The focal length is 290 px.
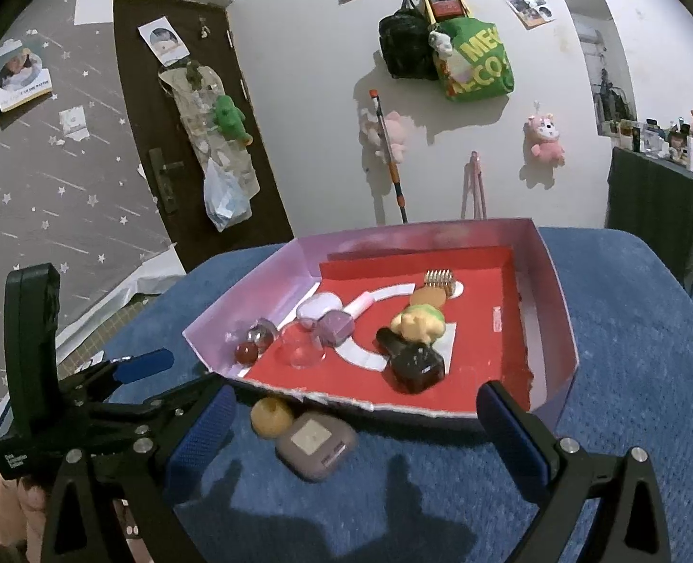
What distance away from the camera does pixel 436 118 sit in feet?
3.822

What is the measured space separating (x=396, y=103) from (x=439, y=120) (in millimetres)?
216

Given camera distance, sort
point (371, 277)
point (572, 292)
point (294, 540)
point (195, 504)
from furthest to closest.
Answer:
point (371, 277)
point (572, 292)
point (195, 504)
point (294, 540)

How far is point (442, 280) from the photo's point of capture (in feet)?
0.976

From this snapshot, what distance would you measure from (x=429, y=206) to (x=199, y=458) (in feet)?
4.855

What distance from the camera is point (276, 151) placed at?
4.880 feet

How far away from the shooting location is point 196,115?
983 millimetres

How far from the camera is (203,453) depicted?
0.238 feet

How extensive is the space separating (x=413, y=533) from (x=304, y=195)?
1624 millimetres

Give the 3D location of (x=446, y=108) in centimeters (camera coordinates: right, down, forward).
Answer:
(44.8, -80.8, 112.3)

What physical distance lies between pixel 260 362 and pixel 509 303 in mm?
261

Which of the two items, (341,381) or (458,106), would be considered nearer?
(341,381)

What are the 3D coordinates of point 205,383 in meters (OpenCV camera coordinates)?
(-0.080, 0.056, 0.144)

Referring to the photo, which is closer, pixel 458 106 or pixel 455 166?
pixel 458 106

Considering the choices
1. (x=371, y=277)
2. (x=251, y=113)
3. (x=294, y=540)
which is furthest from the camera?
(x=251, y=113)

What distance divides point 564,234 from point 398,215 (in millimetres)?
1161

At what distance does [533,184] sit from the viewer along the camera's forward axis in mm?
1155

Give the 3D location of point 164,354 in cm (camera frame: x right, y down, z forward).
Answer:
(-16.0, 6.1, 21.5)

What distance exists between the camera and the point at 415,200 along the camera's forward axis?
1.414 m

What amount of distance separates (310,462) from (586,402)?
19.9cm

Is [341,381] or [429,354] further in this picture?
[341,381]

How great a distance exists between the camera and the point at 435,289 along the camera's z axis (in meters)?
0.294

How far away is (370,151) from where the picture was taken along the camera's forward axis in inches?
53.25
